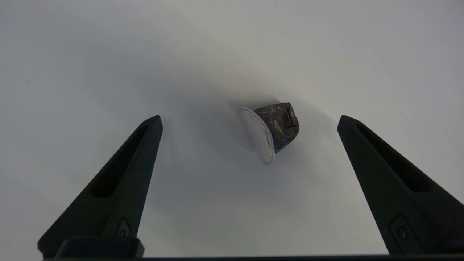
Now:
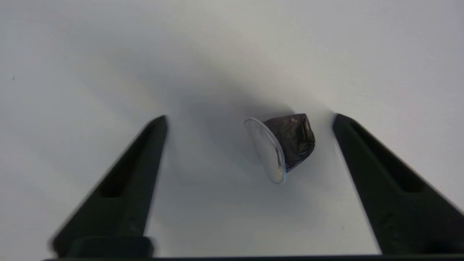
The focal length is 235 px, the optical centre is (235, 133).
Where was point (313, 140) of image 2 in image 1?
[297, 125]
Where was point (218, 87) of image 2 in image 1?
[213, 83]
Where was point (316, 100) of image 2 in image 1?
[299, 91]
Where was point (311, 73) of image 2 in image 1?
[293, 68]
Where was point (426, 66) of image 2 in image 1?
[392, 57]
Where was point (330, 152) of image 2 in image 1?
[314, 136]
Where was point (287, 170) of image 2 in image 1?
[276, 151]
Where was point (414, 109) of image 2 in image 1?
[385, 95]
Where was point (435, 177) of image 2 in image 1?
[405, 153]
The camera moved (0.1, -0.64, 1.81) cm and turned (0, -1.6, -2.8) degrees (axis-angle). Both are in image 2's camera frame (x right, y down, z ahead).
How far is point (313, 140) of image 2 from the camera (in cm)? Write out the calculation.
In image 1: (297, 125)
Lens distortion: small
Without the rotation = (297, 125) rotated by (0, 1.6, 2.8) degrees = (304, 128)
Shift in y = 128 − 140 = -12 px
Pixels from centre = 128 − 133 = -5 px
Depth = (focal length × move down − pixels from centre × move ahead) ÷ shift = (235 × (-0.64) − (-5) × 1.81) ÷ (-12) = (-150.4 − (-9.05)) ÷ (-12) = -141.35 ÷ (-12) = 11.8 cm
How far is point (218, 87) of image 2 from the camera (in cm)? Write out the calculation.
In image 1: (213, 83)
Lens distortion: small
Without the rotation = (213, 83) rotated by (0, 1.6, 2.8) degrees = (222, 82)
Shift in y = 82 − 87 = -5 px, too small to triangulate
Depth ≈ 13.5 cm
